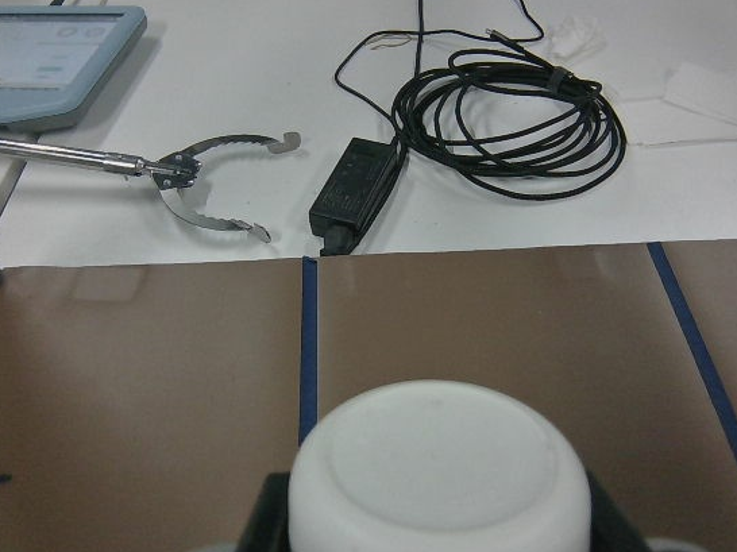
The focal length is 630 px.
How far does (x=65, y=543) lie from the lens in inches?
12.83

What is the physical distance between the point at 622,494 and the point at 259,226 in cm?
35.2

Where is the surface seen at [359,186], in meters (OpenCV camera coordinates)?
(-0.008, -0.078, 0.552)

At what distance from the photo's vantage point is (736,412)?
1.158 feet

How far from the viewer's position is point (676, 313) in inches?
15.62

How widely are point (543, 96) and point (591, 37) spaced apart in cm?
14.1

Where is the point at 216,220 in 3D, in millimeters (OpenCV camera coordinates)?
(-133, -49, 554)

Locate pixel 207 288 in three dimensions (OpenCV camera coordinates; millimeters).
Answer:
(-109, 8, 426)

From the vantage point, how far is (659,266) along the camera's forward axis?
42.1cm

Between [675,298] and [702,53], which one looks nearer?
[675,298]

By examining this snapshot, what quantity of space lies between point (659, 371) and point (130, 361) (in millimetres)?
322

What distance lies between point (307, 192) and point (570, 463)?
48.2 centimetres

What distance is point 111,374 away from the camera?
15.26 inches

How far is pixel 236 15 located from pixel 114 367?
57.0 centimetres

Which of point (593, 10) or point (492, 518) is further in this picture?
point (593, 10)

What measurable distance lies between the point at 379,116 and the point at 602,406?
40.8 cm

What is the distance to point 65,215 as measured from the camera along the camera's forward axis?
588 mm

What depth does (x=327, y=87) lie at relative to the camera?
0.70m

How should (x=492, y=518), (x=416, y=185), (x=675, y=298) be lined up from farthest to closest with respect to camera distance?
(x=416, y=185) → (x=675, y=298) → (x=492, y=518)

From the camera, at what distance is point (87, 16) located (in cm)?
75.3

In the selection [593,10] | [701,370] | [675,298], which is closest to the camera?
[701,370]

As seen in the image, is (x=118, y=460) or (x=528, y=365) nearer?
(x=118, y=460)

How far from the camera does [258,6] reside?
81.9 cm
